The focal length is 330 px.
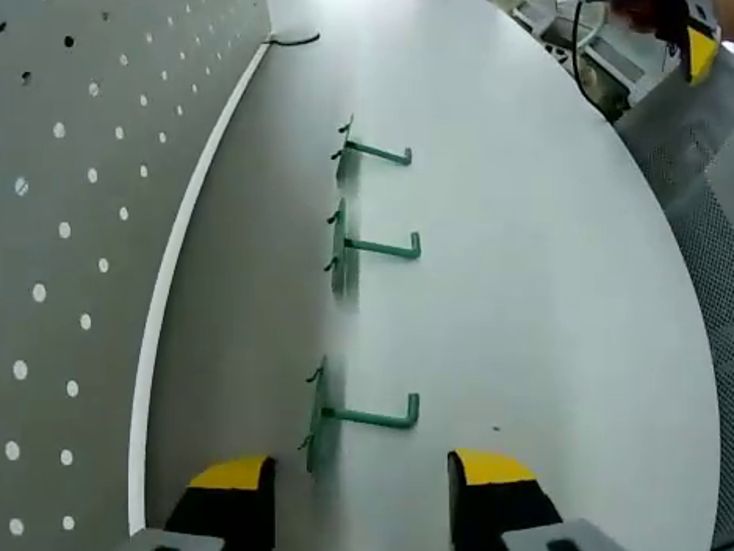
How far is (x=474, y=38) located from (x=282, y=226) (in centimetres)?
35.5

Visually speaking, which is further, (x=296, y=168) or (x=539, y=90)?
(x=539, y=90)

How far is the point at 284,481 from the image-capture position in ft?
0.366

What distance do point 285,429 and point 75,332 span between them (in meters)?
0.093

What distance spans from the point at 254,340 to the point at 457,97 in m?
0.234

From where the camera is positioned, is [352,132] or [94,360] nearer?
[94,360]

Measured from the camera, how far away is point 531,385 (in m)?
0.131

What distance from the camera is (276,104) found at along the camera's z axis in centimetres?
22.8

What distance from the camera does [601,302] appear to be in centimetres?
15.1

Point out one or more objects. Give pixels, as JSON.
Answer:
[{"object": "dark cable", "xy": [304, 41]}, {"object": "upright white pegboard", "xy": [10, 235]}]

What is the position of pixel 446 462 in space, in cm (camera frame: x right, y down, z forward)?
(3.3, 7.5, 11.6)

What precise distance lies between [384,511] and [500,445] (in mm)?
56

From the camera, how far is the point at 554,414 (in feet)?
0.408

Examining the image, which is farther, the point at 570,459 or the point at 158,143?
the point at 158,143

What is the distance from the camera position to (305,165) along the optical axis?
7.55 inches

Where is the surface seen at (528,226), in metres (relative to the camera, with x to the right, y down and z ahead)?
(0.092, -0.030, 0.173)

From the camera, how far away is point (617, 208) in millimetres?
187

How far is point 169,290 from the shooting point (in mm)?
151
